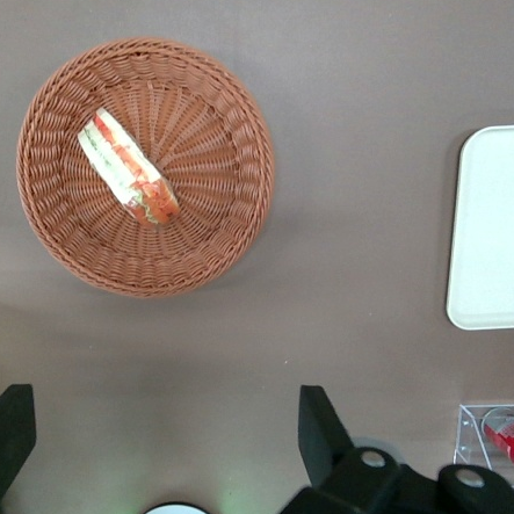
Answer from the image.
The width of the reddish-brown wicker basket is 291 mm.
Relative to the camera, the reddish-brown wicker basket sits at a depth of 537 mm.
